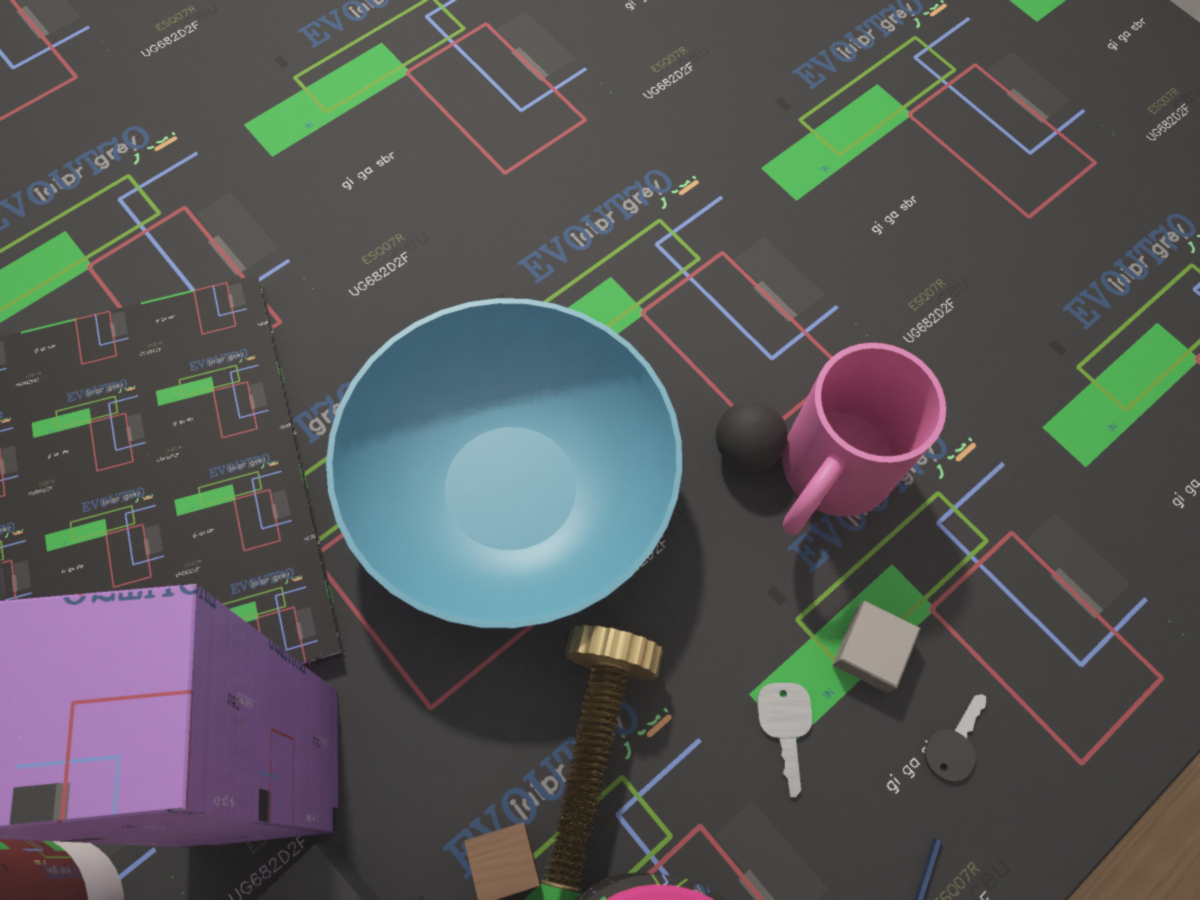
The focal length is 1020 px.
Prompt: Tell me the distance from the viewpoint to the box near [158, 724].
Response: 30.9 centimetres

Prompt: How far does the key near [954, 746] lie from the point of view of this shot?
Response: 52.5 centimetres

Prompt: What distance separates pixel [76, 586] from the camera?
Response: 53.3 centimetres

